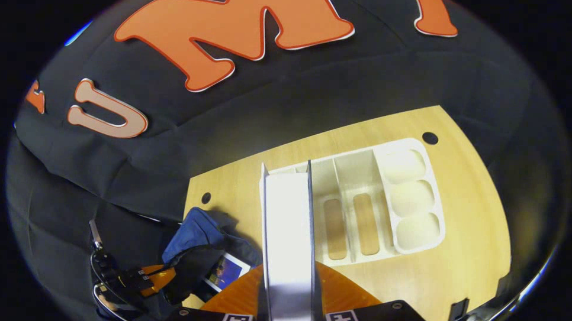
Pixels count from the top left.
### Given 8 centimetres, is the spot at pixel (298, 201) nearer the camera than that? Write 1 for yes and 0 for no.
0

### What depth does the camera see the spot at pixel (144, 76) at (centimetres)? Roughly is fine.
27 centimetres.

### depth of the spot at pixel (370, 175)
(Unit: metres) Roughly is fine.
0.41 metres.

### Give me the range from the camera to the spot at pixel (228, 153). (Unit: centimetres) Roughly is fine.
63 centimetres.

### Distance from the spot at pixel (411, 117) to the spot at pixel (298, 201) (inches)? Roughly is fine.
24 inches.

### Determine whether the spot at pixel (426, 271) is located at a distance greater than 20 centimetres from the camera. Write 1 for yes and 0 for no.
1

